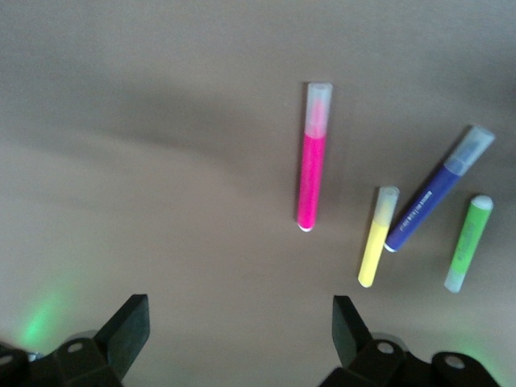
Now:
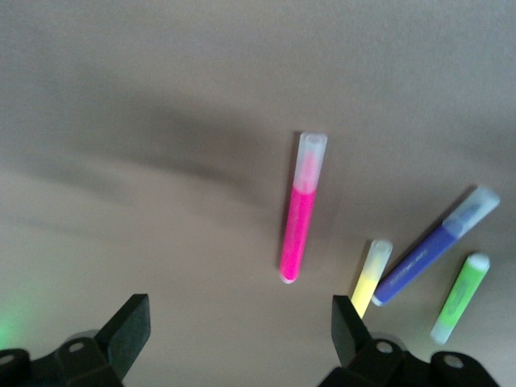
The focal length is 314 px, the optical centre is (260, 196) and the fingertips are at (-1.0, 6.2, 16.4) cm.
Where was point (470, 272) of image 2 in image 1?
[475, 212]
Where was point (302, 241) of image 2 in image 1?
[316, 187]
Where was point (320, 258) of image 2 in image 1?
[334, 204]
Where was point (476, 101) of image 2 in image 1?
[463, 43]
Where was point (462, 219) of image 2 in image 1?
[461, 159]
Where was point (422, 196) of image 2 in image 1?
[423, 138]
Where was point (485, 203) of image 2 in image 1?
[482, 141]
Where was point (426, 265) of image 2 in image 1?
[433, 208]
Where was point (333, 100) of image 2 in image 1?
[334, 50]
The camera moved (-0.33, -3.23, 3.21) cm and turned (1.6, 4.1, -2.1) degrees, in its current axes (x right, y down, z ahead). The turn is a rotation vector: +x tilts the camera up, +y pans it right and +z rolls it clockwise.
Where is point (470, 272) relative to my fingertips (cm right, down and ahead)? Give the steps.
Same point in image 1: (475, 212)
Lens distortion: small
With the camera's turn undone = (475, 212) rotated by (-1.6, -4.1, 2.1) degrees = (443, 227)
Disparity in y = 227 - 272 = -45 px
Pixels from centre = 227 - 196 = 31 px
Depth = (focal length × move down - pixels from centre × move ahead) / disparity = (314 × (-3.23) - 31 × 3.21) / (-45) = (-1014.22 - 99.51) / (-45) = -1113.73 / (-45) = 24.7 cm
Right of the camera ≈ 16.8 cm
Down from the camera ≈ 6.0 cm
Offset = (right, down, depth) - fingertips = (16.8, 6.0, 24.7) - (-1.0, 6.2, 16.4) = (17.8, -0.2, 8.3) cm
Would the fingertips close on that exact spot? no
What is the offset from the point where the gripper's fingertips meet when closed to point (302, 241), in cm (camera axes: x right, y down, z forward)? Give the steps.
Same point in image 1: (316, 187)
Lens distortion: small
With the camera's turn undone = (316, 187) rotated by (-1.6, -4.1, 2.1) degrees = (293, 197)
Disparity in y = 197 - 241 = -44 px
Pixels from centre = 197 - 196 = 1 px
Depth = (focal length × move down - pixels from centre × move ahead) / disparity = (314 × (-3.23) - 1 × 3.21) / (-44) = (-1014.22 - 3.21) / (-44) = -1017.43 / (-44) = 23.1 cm
Right of the camera = (x - centre x) × depth / focal length = (302 - 260) × 23.1 / 314 = 3.1 cm
Down from the camera = (y - centre y) × depth / focal length = (241 - 196) × 23.1 / 314 = 3.3 cm
Offset = (right, down, depth) - fingertips = (3.1, 3.3, 23.1) - (-1.0, 6.2, 16.4) = (4.1, -2.9, 6.7) cm
Would the fingertips close on that exact spot? no
